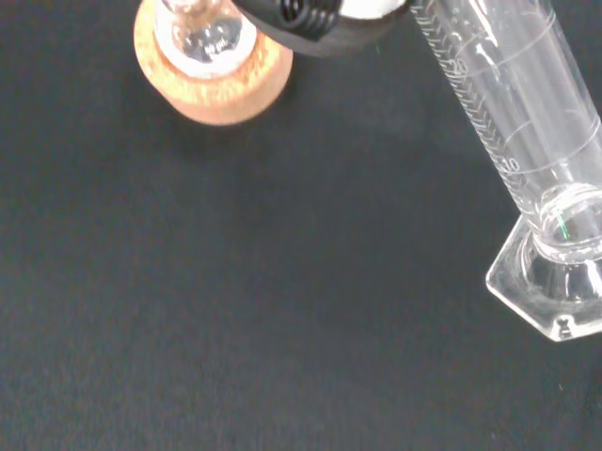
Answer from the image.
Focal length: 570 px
From where the picture was taken, the flask located at column 202, row 38 is about 11.2 in away.
Between point column 531, row 418 and the flask located at column 202, row 38, the distance is 9.6 in.
The camera is separated from point column 59, row 55 by 13.2 in.
Of point column 531, row 418 and point column 172, row 121, the one farther from the camera is point column 172, row 121.
Point column 101, row 54 and point column 132, row 256 sit about 4.7 in from each other.
In the real scene, point column 72, row 20 and point column 172, row 121 are separated by 3.5 in, point to point.
